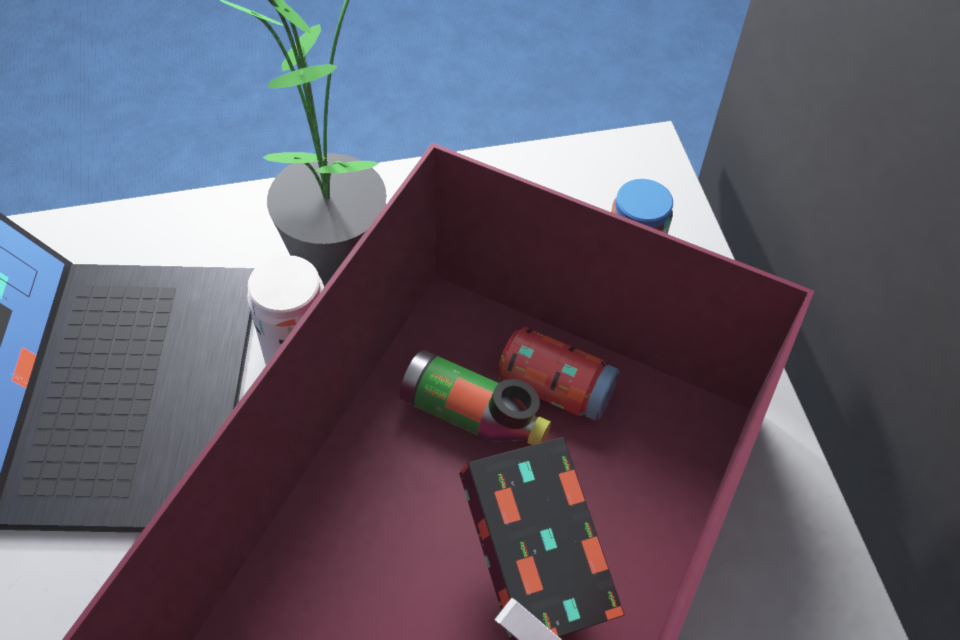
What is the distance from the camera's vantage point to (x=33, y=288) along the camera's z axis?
1133 millimetres

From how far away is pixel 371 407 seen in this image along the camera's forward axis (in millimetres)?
1105

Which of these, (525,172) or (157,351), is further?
(525,172)

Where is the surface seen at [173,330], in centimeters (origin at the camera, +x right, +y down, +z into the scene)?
(-34.5, 1.2, 114.4)

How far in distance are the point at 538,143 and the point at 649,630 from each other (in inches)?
25.59

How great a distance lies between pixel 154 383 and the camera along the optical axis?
1105 millimetres

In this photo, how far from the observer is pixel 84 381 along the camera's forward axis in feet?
3.62

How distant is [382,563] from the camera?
3.296 ft

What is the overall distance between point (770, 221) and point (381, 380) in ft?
1.77

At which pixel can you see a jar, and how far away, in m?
[559, 372], 1.064 m

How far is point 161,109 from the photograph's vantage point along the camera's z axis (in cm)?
226.3

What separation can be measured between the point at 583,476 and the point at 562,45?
1.58 metres

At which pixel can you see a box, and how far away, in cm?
[540, 537], 90.4 cm

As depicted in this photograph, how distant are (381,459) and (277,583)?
165 millimetres

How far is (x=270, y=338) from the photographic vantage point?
104.5 cm

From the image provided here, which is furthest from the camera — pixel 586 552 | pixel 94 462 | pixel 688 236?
pixel 688 236

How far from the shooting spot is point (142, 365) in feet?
3.67

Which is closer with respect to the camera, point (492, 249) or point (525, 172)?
point (492, 249)

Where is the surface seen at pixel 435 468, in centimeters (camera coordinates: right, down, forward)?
(-4.7, 15.5, 106.5)
